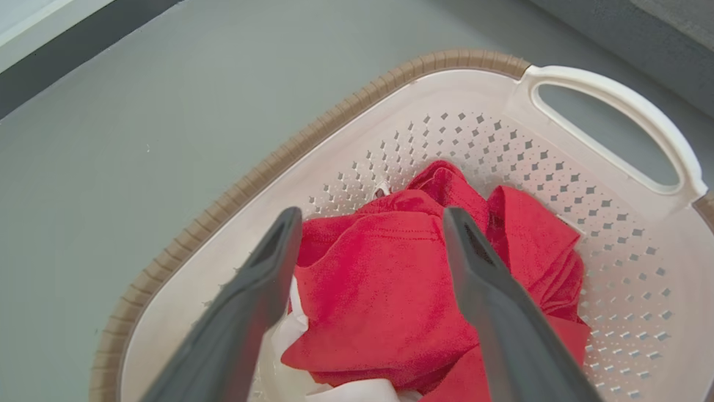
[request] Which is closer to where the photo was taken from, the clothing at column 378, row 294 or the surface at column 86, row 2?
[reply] The clothing at column 378, row 294
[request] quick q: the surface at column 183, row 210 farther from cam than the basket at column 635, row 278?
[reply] Yep
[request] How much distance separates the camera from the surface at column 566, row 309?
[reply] ~25.6 centimeters
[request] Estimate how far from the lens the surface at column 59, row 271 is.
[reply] ~34.0 centimeters
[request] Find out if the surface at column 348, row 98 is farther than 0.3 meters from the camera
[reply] Nope
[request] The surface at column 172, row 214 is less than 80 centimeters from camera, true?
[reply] Yep
